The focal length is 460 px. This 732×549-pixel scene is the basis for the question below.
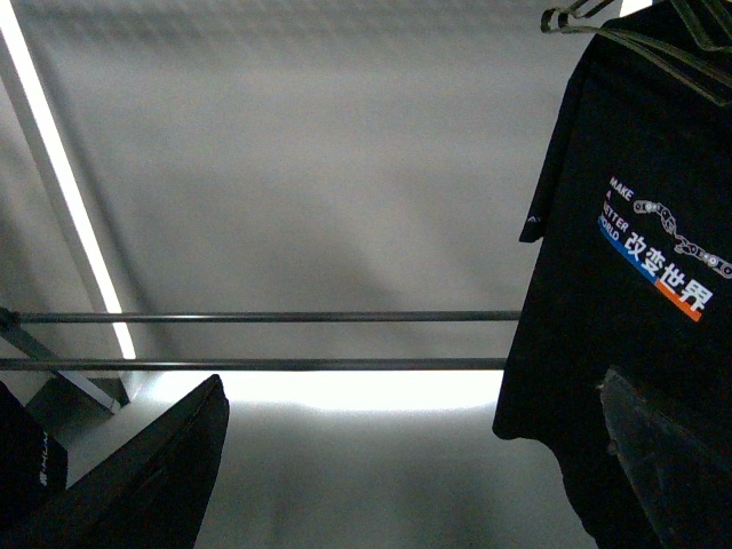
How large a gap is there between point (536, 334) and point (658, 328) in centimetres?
24.6

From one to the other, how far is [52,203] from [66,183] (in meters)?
0.072

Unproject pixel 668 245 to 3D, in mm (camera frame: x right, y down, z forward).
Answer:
(354, -41, 529)

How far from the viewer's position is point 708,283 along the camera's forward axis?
0.475 metres

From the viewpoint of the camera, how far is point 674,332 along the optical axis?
52.7 cm

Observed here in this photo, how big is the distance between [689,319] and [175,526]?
1.903 feet

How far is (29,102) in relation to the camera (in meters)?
1.171

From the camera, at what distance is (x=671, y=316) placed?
0.530 m

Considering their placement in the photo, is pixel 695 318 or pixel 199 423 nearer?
pixel 199 423

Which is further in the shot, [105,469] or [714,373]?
[714,373]

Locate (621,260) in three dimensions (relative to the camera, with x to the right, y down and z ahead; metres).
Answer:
(0.343, -0.027, 0.608)

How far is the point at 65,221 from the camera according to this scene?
134.6 centimetres

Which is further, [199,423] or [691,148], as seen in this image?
[691,148]

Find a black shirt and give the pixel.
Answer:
[618,287]

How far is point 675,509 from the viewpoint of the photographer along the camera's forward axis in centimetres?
7.9

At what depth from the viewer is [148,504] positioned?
70mm

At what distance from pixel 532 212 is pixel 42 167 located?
4.245 feet

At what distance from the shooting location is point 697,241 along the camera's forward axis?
0.486 meters
